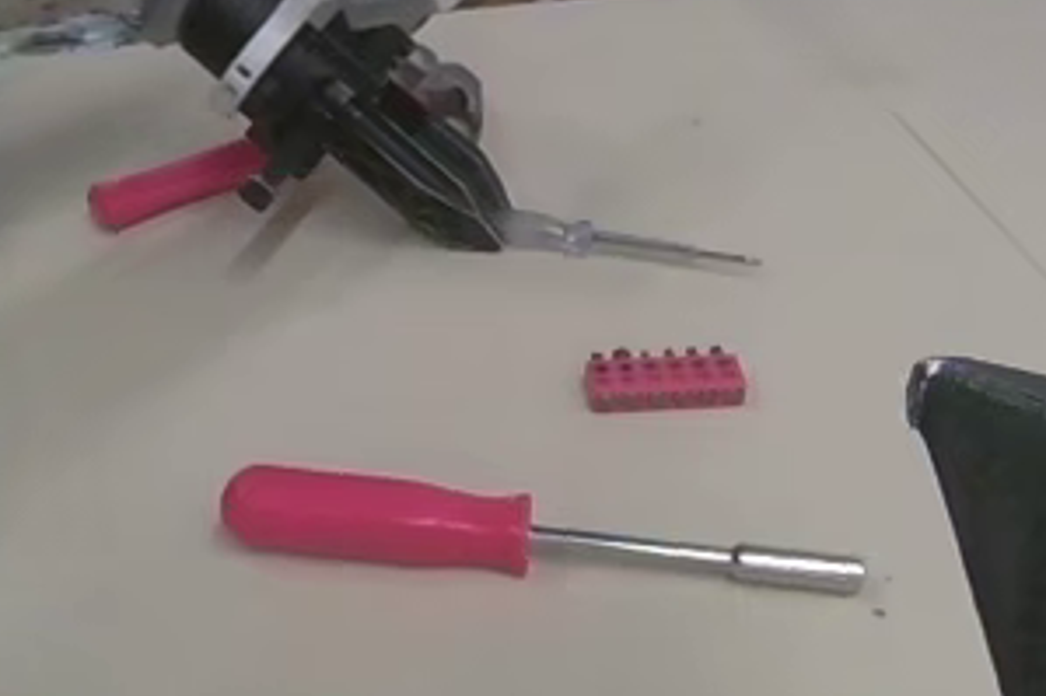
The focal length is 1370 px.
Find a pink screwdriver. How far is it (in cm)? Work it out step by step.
Pixel: (285, 508)
Endpoints: (222, 503), (865, 575)
Size in pixels = sqrt((865 - 222)**2 + (575 - 503)**2) = 647 px
Actual size ~ 17.5 cm
Depth = focal length * actual size / size in pixels = 1370 * 17.5 / 647 = 37.1 cm
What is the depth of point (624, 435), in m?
0.42
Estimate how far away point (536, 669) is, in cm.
34.8
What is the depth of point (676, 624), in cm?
35.7
